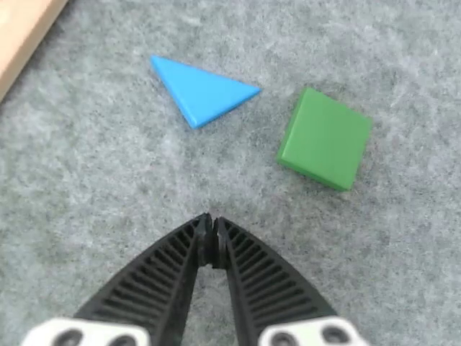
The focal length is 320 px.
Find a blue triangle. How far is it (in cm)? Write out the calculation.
Position in the image: (204, 95)
Edge pixels: (189, 124), (206, 71)
Span in pixels = √((206 - 189)² + (124 - 71)²) = 56 px
True span ≈ 2.4 cm
Distance from the camera = focal length · true span / span in pixels = 320 · 2.4 / 56 = 13.7 cm
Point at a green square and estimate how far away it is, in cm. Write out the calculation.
Position in the image: (322, 147)
Edge pixels: (289, 123), (361, 155)
Span in pixels = √((361 - 289)² + (155 - 123)²) = 79 px
True span ≈ 3.6 cm
Distance from the camera = focal length · true span / span in pixels = 320 · 3.6 / 79 = 14.6 cm
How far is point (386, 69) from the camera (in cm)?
16.5
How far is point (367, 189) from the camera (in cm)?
15.5
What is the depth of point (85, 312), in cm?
7.8
